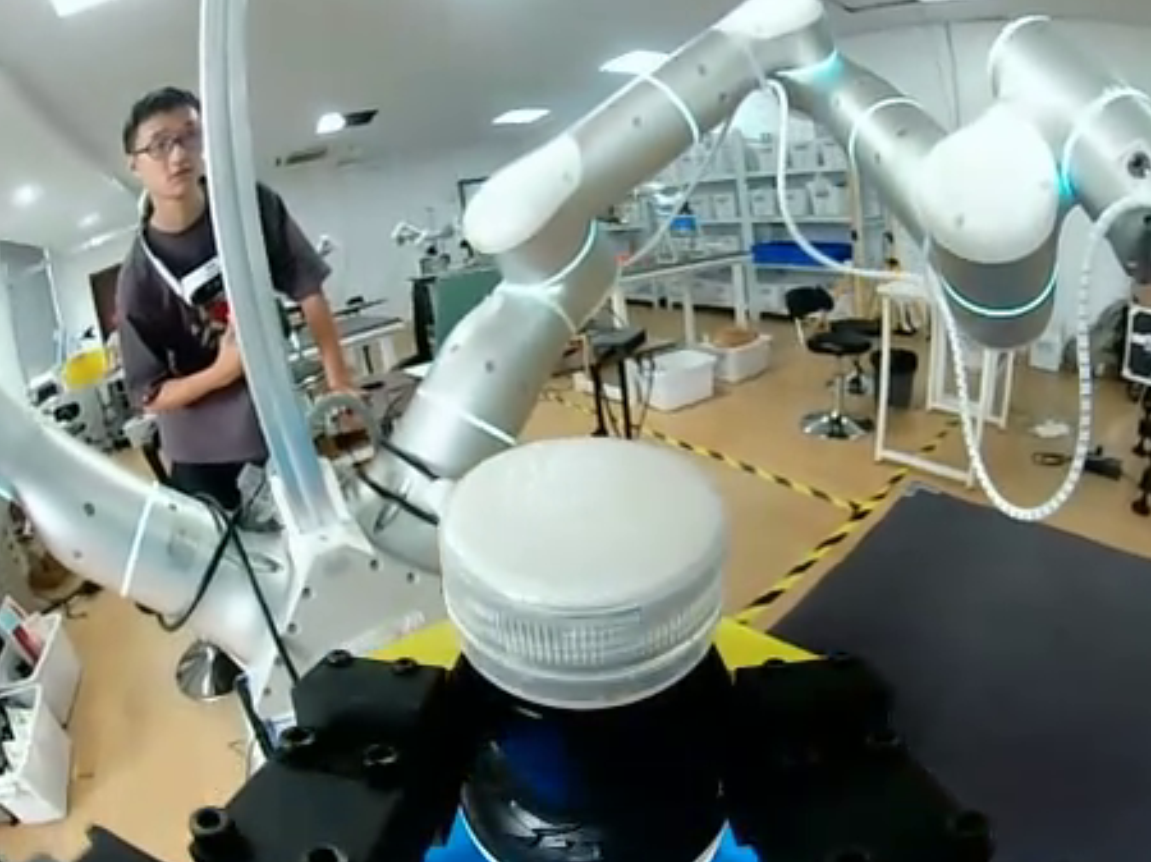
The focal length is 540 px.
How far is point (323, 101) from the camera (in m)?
3.429
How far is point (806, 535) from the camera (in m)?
1.692
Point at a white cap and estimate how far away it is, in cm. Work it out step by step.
Pixel: (579, 543)
Endpoints: (443, 572), (722, 572)
Apparent size = 722 − 443 = 279 px
Real size ≈ 4.1 cm
Distance from the camera = focal length × real size / apparent size = 540 × 4.1 / 279 = 7.9 cm
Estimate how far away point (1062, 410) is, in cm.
216.6
